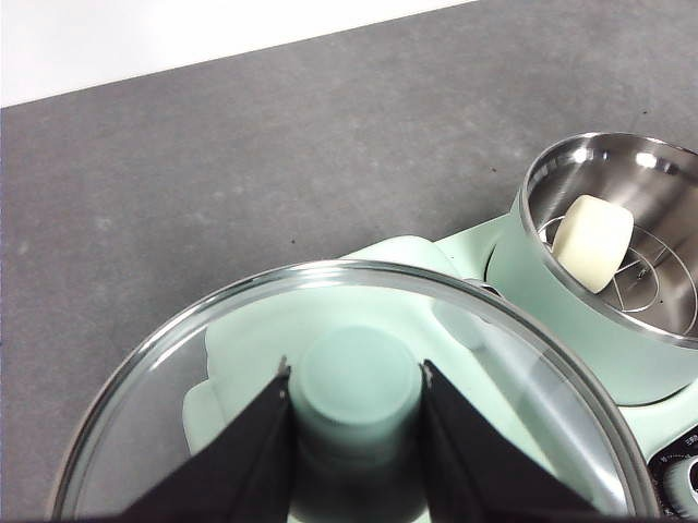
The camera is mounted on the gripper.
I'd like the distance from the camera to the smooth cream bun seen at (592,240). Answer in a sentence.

The z-distance from the camera to the smooth cream bun seen at (592,240) is 30 cm.

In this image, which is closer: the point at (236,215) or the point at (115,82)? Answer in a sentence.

Between the point at (115,82) and the point at (236,215), the nearer to the camera turns out to be the point at (236,215).

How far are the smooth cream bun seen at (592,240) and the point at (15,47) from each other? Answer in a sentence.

In the real scene, the smooth cream bun seen at (592,240) and the point at (15,47) are separated by 53 cm, point to point.

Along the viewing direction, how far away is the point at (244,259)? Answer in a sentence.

The estimated depth of the point at (244,259) from the camera is 42 cm.

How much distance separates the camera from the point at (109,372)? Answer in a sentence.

The point at (109,372) lies at roughly 35 cm from the camera.

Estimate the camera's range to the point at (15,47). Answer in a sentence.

The camera is separated from the point at (15,47) by 47 cm.

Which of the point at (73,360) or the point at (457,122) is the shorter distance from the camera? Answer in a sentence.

Looking at the point at (73,360) and the point at (457,122), the camera sits closer to the point at (73,360).

